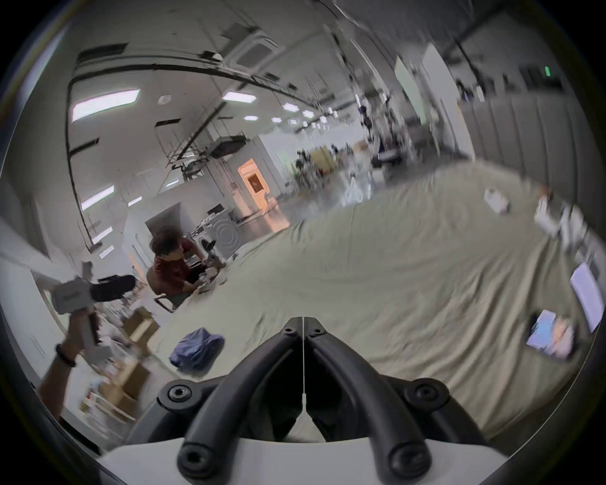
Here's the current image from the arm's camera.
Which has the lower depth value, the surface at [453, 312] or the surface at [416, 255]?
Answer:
surface at [453, 312]
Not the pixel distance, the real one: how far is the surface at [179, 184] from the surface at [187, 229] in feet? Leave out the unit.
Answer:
6
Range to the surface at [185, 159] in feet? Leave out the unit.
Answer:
19
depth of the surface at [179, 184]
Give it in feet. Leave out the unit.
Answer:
20
